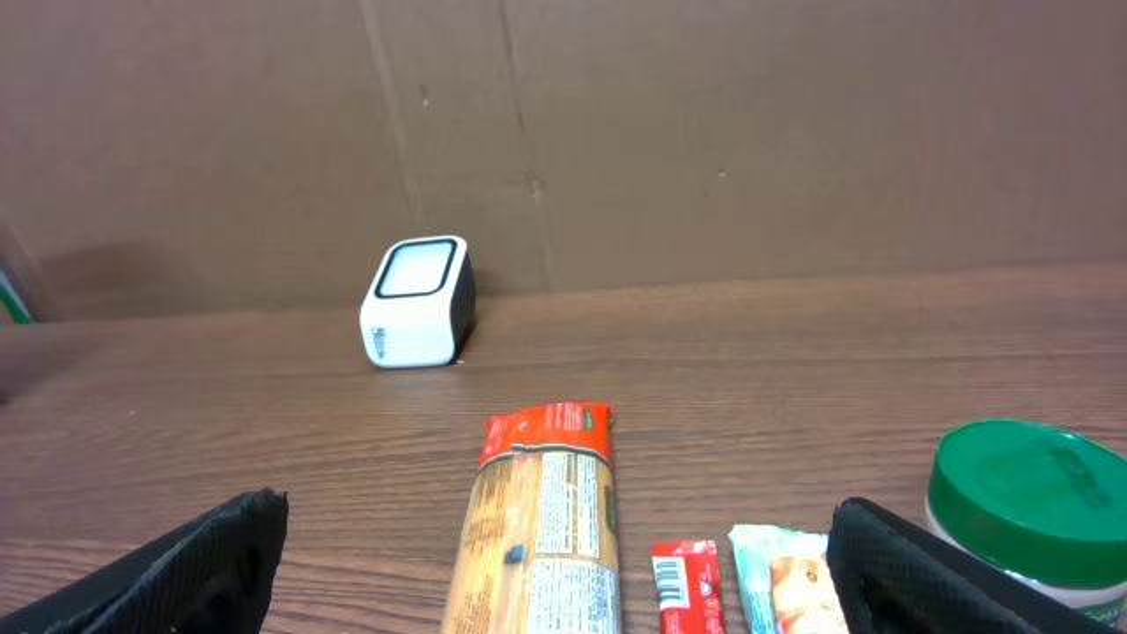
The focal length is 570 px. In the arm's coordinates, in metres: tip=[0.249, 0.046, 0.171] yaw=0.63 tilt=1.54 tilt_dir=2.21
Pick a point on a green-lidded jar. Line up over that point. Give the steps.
Green-lidded jar: pixel (1034, 499)
Where the gripper would land: below the picture
Gap right in the picture ≈ 0.159 m
Gap up in the picture ≈ 0.087 m
Picture right, in the arm's axes = (cos(yaw), sin(yaw)) = (cos(0.63), sin(0.63)) = (0.808, 0.589)
Picture up, in the arm's axes = (-sin(yaw), cos(yaw)) = (-0.589, 0.808)
Move = gap right × picture right + gap up × picture up = 0.159 × (0.808, 0.589) + 0.087 × (-0.589, 0.808) = (0.077, 0.164) m
Target = tip + move = (0.249, 0.046) + (0.077, 0.164) = (0.326, 0.210) m
Length of the move = √(0.077² + 0.164²) = 0.181 m
Lined up to begin with (within 0.02 m)? 0.181 ≥ 0.02, so no
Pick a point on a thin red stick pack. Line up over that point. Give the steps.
Thin red stick pack: pixel (687, 587)
Where the gripper would land: below the picture
Gap right in the picture ≈ 0.037 m
Gap up in the picture ≈ 0.118 m
Picture right, in the arm's axes = (cos(yaw), sin(yaw)) = (cos(0.63), sin(0.63)) = (0.808, 0.589)
Picture up, in the arm's axes = (-sin(yaw), cos(yaw)) = (-0.589, 0.808)
Move = gap right × picture right + gap up × picture up = 0.037 × (0.808, 0.589) + 0.118 × (-0.589, 0.808) = (-0.040, 0.117) m
Target = tip + move = (0.249, 0.046) + (-0.040, 0.117) = (0.209, 0.163) m
Length of the move = √((-0.040)² + 0.117²) = 0.124 m
Lined up to begin with (within 0.02 m)? 0.124 ≥ 0.02, so no
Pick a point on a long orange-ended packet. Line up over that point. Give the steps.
Long orange-ended packet: pixel (543, 516)
Where the gripper would land: below the picture
Gap right in the picture ≈ -0.033 m
Gap up in the picture ≈ 0.150 m
Picture right, in the arm's axes = (cos(yaw), sin(yaw)) = (cos(0.63), sin(0.63)) = (0.808, 0.589)
Picture up, in the arm's axes = (-sin(yaw), cos(yaw)) = (-0.589, 0.808)
Move = gap right × picture right + gap up × picture up = -0.033 × (0.808, 0.589) + 0.150 × (-0.589, 0.808) = (-0.115, 0.102) m
Target = tip + move = (0.249, 0.046) + (-0.115, 0.102) = (0.134, 0.148) m
Length of the move = √((-0.115)² + 0.102²) = 0.154 m
Lined up to begin with (within 0.02 m)? 0.154 ≥ 0.02, so no
